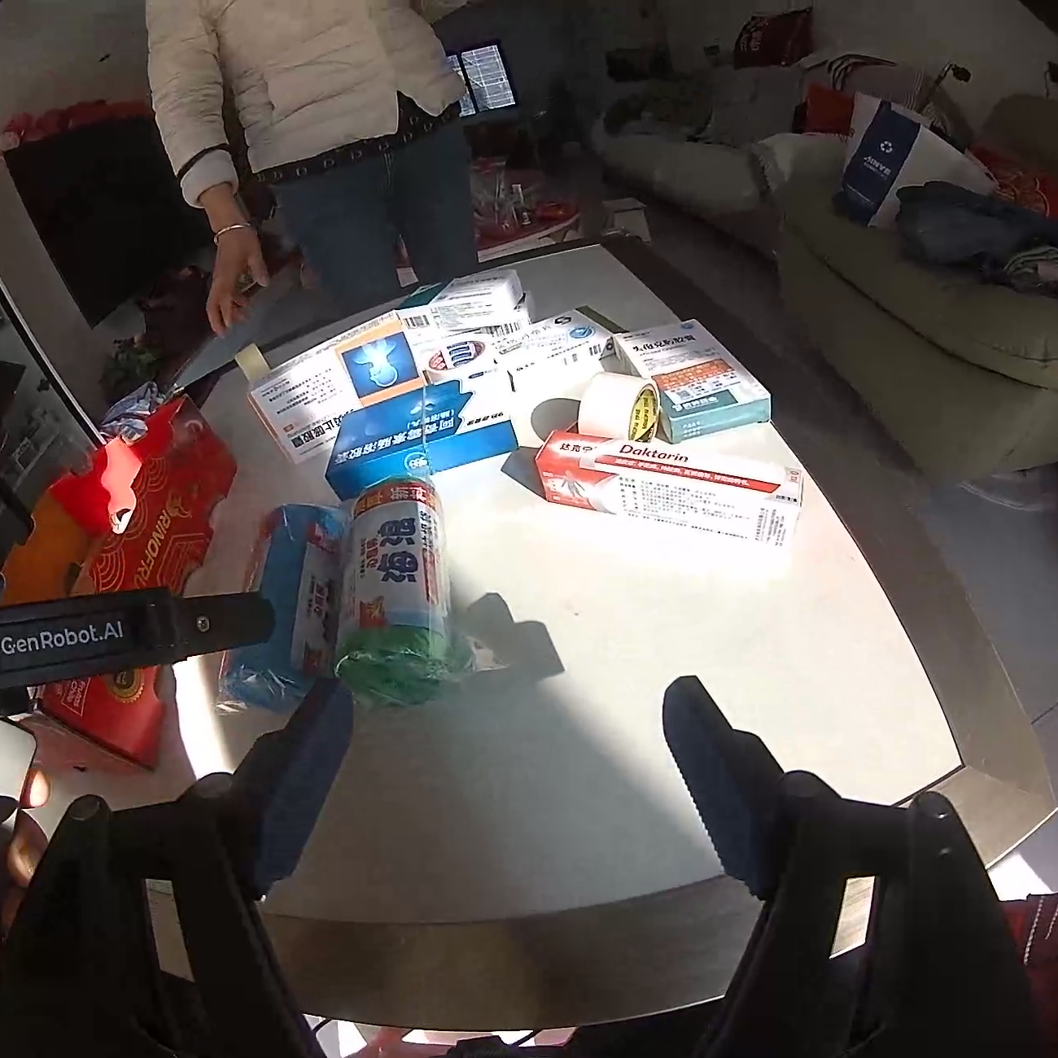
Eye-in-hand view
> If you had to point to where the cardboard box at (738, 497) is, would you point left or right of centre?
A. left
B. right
B
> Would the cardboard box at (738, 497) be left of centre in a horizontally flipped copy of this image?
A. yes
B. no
A
